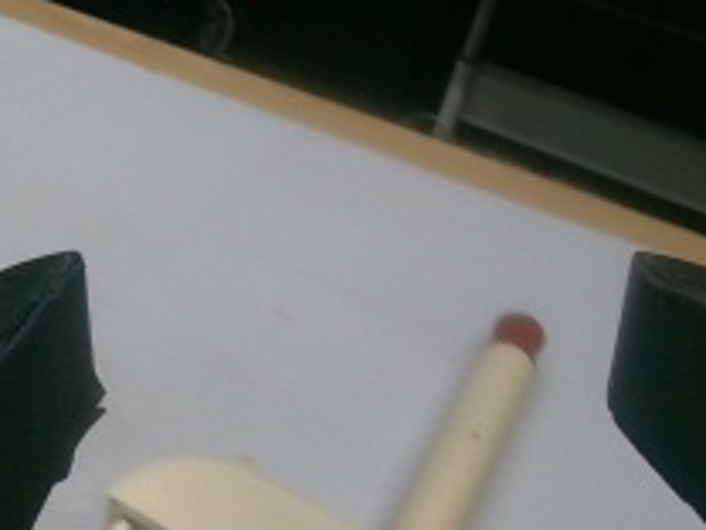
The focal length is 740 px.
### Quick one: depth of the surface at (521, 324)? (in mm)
340 mm

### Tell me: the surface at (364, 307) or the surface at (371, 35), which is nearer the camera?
The surface at (364, 307)

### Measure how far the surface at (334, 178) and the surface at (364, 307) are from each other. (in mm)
117 mm

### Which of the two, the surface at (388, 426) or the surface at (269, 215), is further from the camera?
The surface at (269, 215)

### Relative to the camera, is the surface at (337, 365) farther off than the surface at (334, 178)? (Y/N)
N

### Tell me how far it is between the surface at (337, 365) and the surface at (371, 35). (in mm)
1643 mm

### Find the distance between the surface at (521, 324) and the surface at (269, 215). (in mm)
133 mm

